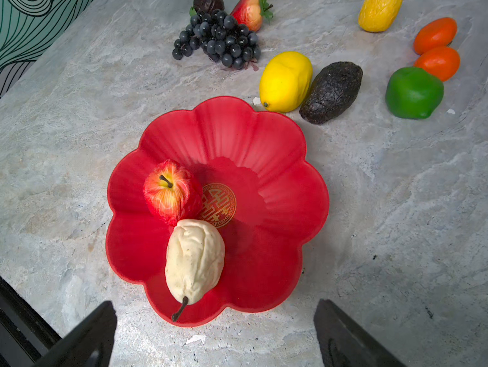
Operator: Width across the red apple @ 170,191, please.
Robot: Just about 7 cm.
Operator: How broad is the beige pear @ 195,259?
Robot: I'd estimate 5 cm.
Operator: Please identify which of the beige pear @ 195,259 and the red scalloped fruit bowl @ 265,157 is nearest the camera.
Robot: The closer one is the beige pear.
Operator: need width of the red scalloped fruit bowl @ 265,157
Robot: My estimate is 24 cm.
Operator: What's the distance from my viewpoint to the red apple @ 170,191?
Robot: I'd say 23 cm.
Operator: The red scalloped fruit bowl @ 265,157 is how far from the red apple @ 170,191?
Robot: It comes to 13 cm.
